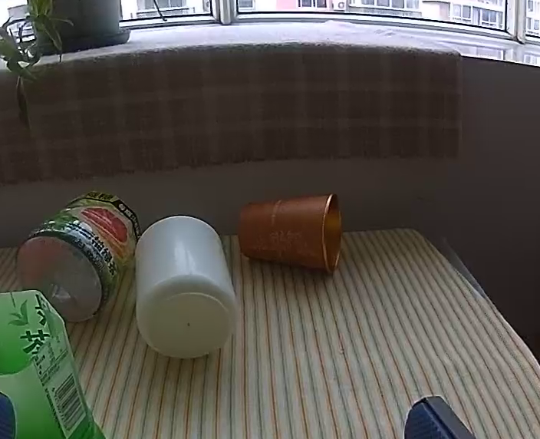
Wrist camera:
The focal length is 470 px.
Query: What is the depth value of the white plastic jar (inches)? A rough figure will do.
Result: 12 inches
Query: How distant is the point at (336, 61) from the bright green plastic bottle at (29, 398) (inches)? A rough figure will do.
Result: 17 inches
